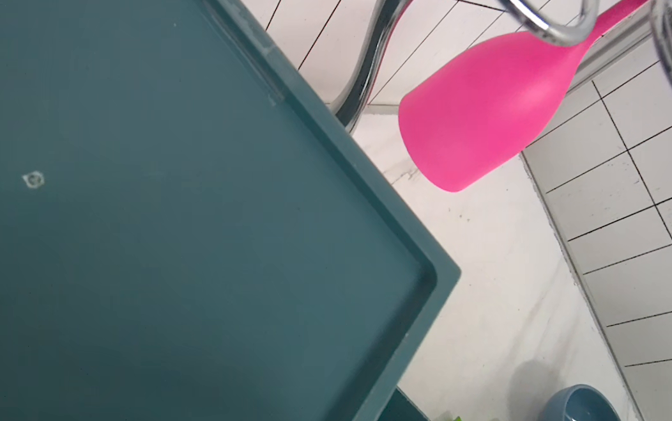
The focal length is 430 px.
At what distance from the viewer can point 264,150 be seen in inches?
5.20

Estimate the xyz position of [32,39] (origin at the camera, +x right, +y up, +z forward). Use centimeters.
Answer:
(-8.0, 4.2, 10.7)

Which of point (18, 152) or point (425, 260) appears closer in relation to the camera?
point (18, 152)

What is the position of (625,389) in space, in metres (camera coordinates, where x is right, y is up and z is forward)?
(0.389, -0.232, 0.620)

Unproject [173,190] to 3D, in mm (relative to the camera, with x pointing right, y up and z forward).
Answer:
(-45, 5, 114)

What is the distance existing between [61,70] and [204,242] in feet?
0.185

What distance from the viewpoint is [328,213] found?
0.445ft

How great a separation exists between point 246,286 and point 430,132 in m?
0.250

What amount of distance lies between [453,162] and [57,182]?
28.5 centimetres

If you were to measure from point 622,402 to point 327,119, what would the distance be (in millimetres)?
652

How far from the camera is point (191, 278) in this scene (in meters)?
0.107

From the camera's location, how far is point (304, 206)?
0.435ft

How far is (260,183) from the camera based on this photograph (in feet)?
0.420

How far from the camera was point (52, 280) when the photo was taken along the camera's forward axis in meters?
0.090

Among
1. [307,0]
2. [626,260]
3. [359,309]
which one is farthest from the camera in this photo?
[626,260]

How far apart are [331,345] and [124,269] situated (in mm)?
59

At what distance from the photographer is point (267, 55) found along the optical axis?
5.49 inches

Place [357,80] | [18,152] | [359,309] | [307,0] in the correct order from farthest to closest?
1. [307,0]
2. [357,80]
3. [359,309]
4. [18,152]

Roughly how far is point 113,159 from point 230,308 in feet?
0.157

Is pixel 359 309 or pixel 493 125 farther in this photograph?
pixel 493 125

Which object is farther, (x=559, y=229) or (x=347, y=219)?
(x=559, y=229)

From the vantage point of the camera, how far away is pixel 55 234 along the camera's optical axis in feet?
0.309

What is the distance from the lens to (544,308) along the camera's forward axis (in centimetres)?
59.3
